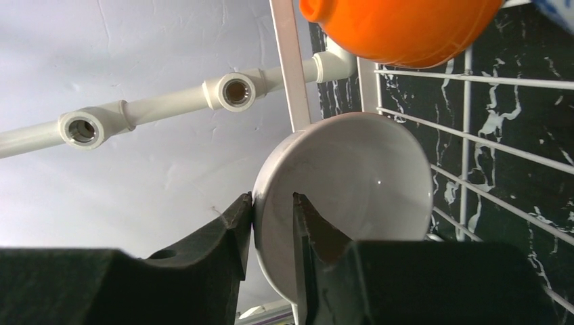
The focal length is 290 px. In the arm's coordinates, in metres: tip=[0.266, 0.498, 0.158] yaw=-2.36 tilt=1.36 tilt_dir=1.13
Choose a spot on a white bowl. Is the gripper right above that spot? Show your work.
White bowl: at (351, 162)
Spot straight below the gripper: (497, 148)
Gap right in the picture ≈ -0.017 m
Gap up in the picture ≈ -0.021 m
Picture right, in the arm's axes = (cos(yaw), sin(yaw)) = (cos(-2.36), sin(-2.36)) = (-0.710, -0.704)
Picture up, in the arm's axes = (-sin(yaw), cos(yaw)) = (0.704, -0.710)
Move = gap right · picture right + gap up · picture up = -0.017 · (-0.710, -0.704) + (-0.021) · (0.704, -0.710) = (-0.003, 0.027) m
Target = tip + move = (0.266, 0.498) + (-0.003, 0.027) = (0.263, 0.525) m
Length of the move = √((-0.003)² + 0.027²) = 0.027 m
Lined up (within 0.02 m)? 0.027 ≥ 0.02, so no
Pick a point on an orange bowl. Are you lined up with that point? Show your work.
Orange bowl: at (413, 33)
Spot straight below the gripper: (497, 148)
Gap right in the picture ≈ -0.038 m
Gap up in the picture ≈ 0.057 m
Picture right, in the arm's axes = (cos(yaw), sin(yaw)) = (cos(-2.36), sin(-2.36)) = (-0.710, -0.704)
Picture up, in the arm's axes = (-sin(yaw), cos(yaw)) = (0.704, -0.710)
Move = gap right · picture right + gap up · picture up = -0.038 · (-0.710, -0.704) + 0.057 · (0.704, -0.710) = (0.067, -0.014) m
Target = tip + move = (0.266, 0.498) + (0.067, -0.014) = (0.333, 0.484) m
Length of the move = √(0.067² + (-0.014)²) = 0.068 m
Lined up (within 0.02 m)? 0.068 ≥ 0.02, so no
